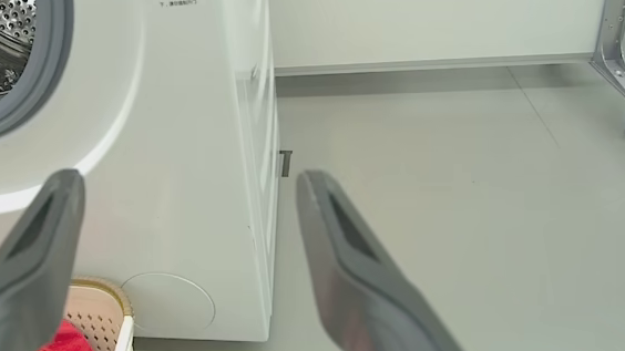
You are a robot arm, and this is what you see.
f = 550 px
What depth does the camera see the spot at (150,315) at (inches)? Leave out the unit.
23.0
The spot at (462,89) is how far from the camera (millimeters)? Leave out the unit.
1169
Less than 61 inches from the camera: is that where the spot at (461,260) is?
Yes
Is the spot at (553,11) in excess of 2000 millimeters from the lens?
No
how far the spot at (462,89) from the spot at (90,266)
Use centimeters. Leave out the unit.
85.6
